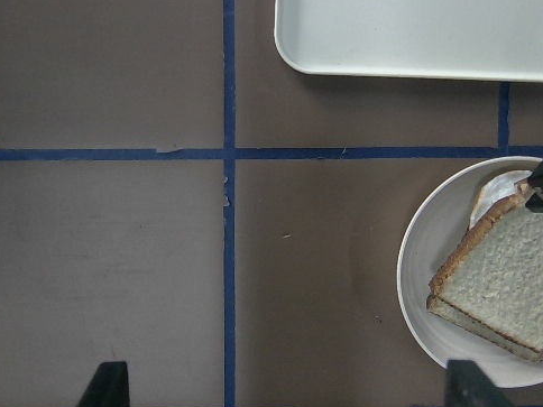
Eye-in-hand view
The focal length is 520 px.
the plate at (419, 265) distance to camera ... 469 mm.
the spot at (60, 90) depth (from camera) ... 440 mm.
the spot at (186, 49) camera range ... 441 mm.
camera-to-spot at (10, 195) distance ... 449 mm.
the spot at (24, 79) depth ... 437 mm.
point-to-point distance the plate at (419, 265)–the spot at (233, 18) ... 270 mm.
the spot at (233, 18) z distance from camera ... 440 mm.
